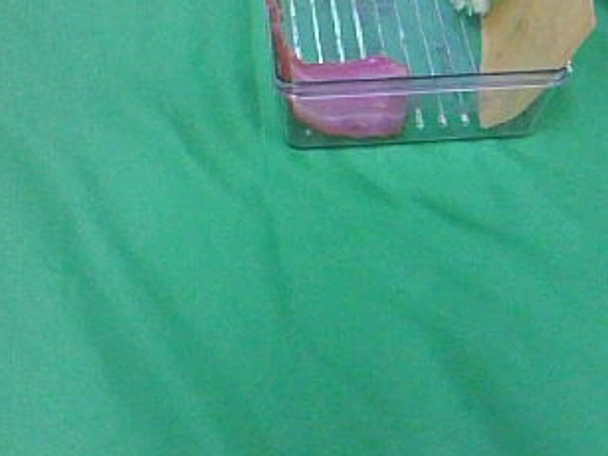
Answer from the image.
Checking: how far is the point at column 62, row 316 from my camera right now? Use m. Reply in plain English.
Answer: The point at column 62, row 316 has a depth from the camera of 0.404 meters.
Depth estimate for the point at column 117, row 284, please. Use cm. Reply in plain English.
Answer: The point at column 117, row 284 appears at a camera distance of 41.3 centimeters.
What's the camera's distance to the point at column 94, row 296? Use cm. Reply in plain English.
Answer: From the lens, the point at column 94, row 296 is about 41.0 centimeters away.
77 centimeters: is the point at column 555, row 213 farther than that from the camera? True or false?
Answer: False
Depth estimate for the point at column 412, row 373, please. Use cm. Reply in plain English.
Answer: From the lens, the point at column 412, row 373 is about 39.6 centimeters away.
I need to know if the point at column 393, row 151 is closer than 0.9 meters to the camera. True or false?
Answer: True
